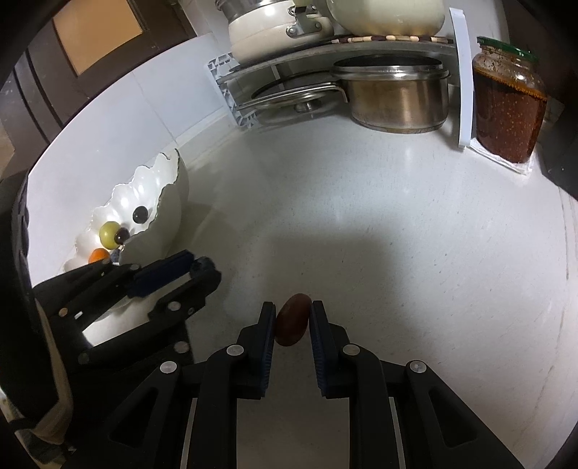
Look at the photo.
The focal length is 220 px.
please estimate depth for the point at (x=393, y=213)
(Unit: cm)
17.2

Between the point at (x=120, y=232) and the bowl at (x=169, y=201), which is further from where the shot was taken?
point at (x=120, y=232)

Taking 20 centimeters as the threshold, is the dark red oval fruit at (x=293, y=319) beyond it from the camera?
no

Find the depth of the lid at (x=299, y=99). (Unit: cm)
28.5

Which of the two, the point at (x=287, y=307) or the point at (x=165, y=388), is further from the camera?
point at (x=287, y=307)

